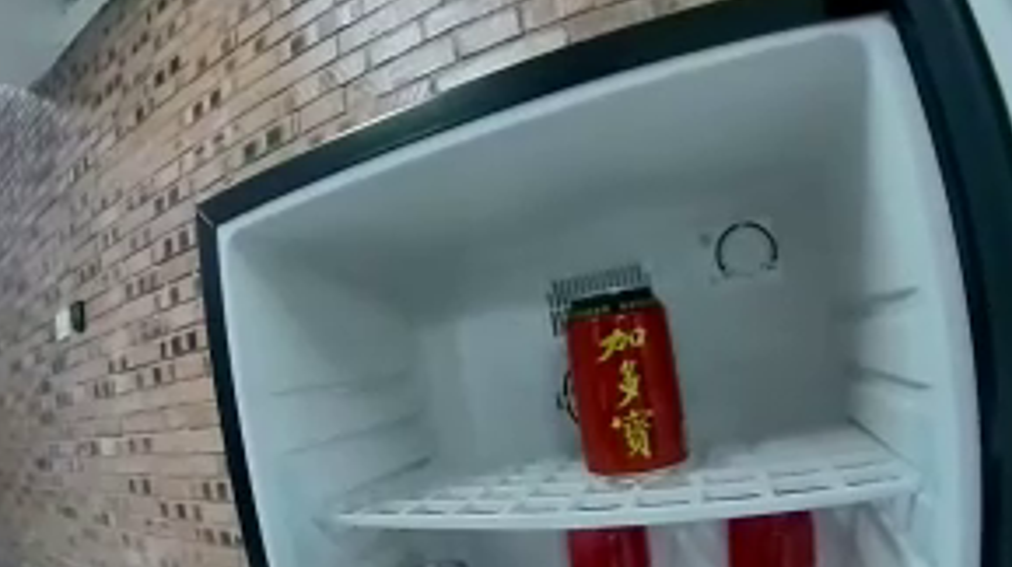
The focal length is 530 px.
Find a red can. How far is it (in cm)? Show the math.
Position in the image: (614, 337)
Opposite edges: (611, 297), (638, 470)
Span in the image = √((638 − 611)² + (470 − 297)²) = 175 px
Physical span ≈ 10.1 cm
Distance = focal length × physical span / span in the image = 530 × 10.1 / 175 = 30.6 cm
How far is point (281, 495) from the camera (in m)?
0.321
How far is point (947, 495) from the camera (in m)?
0.178
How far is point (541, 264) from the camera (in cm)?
44.7
